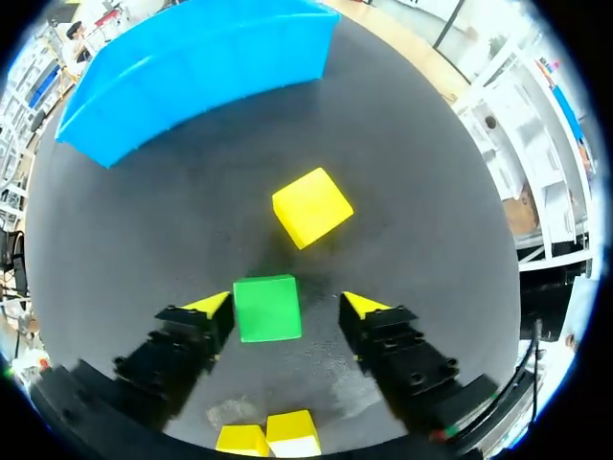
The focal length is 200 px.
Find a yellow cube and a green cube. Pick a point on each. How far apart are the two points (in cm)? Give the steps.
Yellow cube: at (311, 205), depth ≈ 9.4 cm
Green cube: at (266, 306), depth ≈ 8.5 cm
Difference in the image plane ≈ 5.0 cm
Depth difference = 9.4 - 8.5 = 0.9 cm
Distance = √(difference in the image plane² + depth difference²) = √(5.0² + 0.9²) = 5.1 cm
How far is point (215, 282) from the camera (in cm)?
11.1
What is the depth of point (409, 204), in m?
0.124
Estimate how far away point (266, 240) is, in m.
0.117
